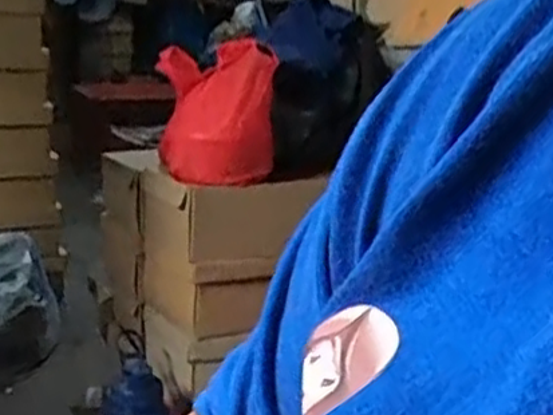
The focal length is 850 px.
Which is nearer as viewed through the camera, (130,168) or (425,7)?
(425,7)

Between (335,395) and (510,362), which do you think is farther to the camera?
(335,395)

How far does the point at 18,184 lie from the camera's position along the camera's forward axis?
74.51 inches

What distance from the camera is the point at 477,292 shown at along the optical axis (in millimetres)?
211

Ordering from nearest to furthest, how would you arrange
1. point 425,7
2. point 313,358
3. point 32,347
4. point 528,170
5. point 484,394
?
point 484,394, point 528,170, point 313,358, point 425,7, point 32,347

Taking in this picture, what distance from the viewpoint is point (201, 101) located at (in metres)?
1.14

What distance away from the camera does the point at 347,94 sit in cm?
122.2

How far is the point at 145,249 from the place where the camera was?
4.107 feet

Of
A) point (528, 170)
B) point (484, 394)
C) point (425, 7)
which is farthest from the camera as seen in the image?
point (425, 7)

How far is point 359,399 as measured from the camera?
0.21m

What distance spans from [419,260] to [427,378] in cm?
3.5

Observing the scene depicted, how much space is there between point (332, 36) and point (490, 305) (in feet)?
3.56

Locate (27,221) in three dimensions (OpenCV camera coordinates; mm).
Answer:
(-568, 32, 1919)

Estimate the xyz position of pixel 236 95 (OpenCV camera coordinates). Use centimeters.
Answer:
(-5.2, -14.4, 110.9)

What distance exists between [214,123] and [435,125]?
2.934 feet

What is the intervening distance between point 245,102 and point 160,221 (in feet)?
0.69

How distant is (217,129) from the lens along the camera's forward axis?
3.645 ft

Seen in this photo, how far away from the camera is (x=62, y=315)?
5.703 ft

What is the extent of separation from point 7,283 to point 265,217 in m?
0.71

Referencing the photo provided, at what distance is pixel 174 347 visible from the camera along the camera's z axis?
1176mm

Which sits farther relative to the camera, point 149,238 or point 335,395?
point 149,238

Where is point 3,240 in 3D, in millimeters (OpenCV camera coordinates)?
(-571, 68, 1756)

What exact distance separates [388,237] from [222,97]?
0.91m
